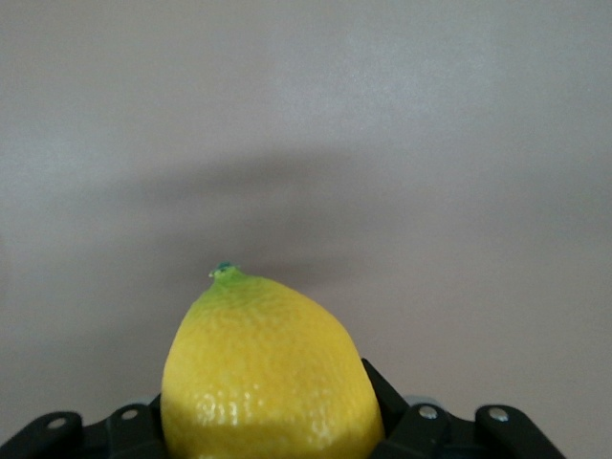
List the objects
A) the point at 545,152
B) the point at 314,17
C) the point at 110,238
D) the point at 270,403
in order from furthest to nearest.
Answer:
the point at 110,238 > the point at 545,152 > the point at 314,17 > the point at 270,403

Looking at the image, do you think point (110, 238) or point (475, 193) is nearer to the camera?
point (475, 193)

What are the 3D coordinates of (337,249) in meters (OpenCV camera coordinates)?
(0.028, 0.018, 0.364)

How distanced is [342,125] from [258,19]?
11.5 cm

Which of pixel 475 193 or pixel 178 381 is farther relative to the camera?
pixel 475 193

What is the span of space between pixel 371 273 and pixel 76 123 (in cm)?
31.5

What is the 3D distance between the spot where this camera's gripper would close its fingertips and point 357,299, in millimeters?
221

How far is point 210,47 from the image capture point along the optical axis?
12.62 inches

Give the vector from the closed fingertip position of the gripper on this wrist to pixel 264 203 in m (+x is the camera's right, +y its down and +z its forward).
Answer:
(-0.031, -0.086, 0.190)

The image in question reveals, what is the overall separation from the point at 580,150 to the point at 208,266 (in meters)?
0.366

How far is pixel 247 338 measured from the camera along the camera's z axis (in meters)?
0.100

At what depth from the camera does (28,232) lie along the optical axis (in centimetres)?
37.0

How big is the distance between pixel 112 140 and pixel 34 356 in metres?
0.262

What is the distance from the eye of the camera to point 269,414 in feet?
0.292

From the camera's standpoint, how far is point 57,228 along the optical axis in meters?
0.368

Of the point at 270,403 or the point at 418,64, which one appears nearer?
the point at 270,403

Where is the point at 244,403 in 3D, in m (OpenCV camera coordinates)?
(-0.016, 0.042, 0.090)

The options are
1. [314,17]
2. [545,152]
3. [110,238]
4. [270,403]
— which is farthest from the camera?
[110,238]

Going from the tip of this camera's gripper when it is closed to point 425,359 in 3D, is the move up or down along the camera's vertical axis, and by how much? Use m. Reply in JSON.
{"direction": "down", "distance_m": 0.076}

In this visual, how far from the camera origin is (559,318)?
14.75 inches

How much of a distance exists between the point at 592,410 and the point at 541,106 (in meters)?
0.333

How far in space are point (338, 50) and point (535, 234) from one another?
253 millimetres

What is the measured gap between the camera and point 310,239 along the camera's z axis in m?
0.362

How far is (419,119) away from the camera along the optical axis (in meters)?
0.330

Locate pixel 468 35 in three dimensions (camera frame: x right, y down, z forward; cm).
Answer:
(13.6, -16.6, 31.1)

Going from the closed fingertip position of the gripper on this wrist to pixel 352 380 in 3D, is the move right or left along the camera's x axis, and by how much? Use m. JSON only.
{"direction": "right", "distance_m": 0.023}

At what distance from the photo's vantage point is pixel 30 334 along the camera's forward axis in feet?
1.313
